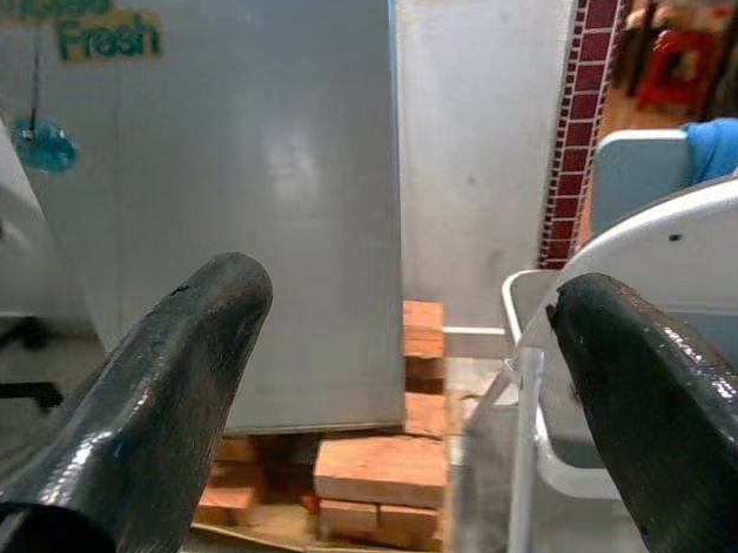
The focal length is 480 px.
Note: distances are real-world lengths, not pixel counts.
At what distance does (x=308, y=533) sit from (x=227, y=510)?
0.491 ft

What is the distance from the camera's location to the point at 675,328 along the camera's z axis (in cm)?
7.5

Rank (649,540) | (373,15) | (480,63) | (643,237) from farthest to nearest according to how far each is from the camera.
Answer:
(480,63) → (373,15) → (643,237) → (649,540)

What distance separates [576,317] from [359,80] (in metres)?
0.457

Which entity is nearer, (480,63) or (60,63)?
(60,63)

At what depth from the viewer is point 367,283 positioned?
24.73 inches

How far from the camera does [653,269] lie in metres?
0.352

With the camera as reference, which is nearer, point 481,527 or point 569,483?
point 569,483

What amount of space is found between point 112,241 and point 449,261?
67.9cm

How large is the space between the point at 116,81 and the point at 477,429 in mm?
799

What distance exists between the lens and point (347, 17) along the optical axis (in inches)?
18.31

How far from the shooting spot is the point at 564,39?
824 mm

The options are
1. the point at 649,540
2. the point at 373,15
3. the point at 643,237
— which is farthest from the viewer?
the point at 373,15

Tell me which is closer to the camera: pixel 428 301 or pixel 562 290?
pixel 562 290

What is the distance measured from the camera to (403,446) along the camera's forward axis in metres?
0.800

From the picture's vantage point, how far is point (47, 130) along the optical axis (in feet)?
1.718

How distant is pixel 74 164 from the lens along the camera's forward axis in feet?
1.782

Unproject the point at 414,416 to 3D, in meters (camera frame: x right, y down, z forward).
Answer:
(0.079, 0.245, 0.842)

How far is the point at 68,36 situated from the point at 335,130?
27.9 cm

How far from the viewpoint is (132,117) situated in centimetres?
51.4

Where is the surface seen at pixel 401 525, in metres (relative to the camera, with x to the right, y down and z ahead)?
(0.050, 0.388, 0.747)

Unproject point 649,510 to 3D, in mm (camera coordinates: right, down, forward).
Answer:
(43, 36, 73)

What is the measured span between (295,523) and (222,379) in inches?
35.72
